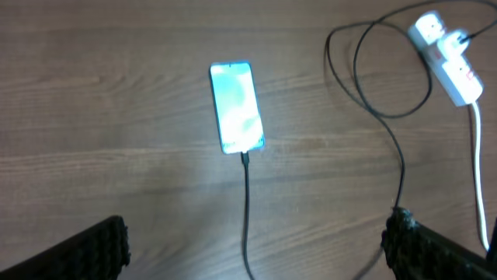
> How far in front of the end effector tip, along its axis, is the phone? I need it in inches. Answer in JSON.
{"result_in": 14.6}
> left or right for the phone
Answer in JSON.
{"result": "left"}
